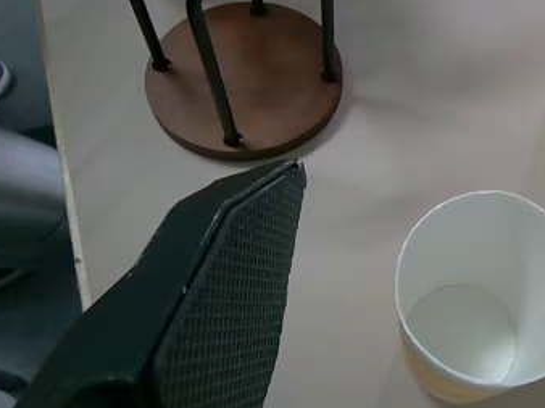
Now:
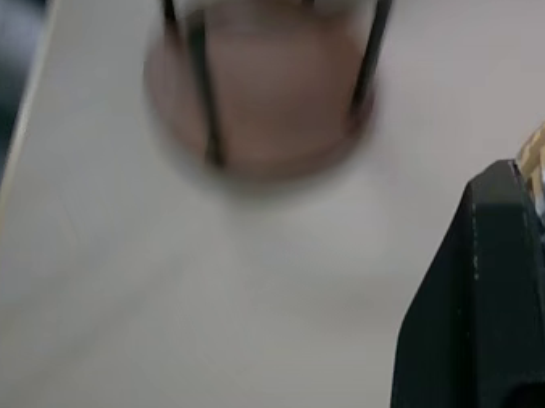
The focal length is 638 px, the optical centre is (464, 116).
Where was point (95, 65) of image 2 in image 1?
[105, 113]
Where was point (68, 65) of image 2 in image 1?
[82, 121]
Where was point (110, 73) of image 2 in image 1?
[120, 114]
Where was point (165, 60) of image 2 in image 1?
[161, 87]
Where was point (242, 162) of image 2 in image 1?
[256, 139]
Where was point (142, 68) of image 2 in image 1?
[144, 101]
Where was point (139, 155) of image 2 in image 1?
[173, 165]
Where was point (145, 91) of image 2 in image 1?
[156, 115]
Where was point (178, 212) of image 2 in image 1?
hidden
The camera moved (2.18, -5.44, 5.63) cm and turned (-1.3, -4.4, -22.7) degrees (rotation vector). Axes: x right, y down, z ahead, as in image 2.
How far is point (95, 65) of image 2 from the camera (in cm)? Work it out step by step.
In image 1: (105, 113)
Lens distortion: small
Without the rotation = (105, 113) rotated by (1.3, 4.4, 22.7) degrees = (195, -25)
Disparity in x = 195 - 95 = 100 px
Pixels from centre = 195 - 464 = -269 px
Depth = (focal length × move right - pixels from centre × move ahead) / disparity = (638 × 2.18 - (-269) × 5.63) / 100 = (1390.84 - (-1514.47)) / 100 = 2905.31 / 100 = 29.1 cm
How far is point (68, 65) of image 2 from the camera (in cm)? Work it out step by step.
In image 1: (82, 121)
Lens distortion: too large to triangulate
Depth ≈ 28.8 cm
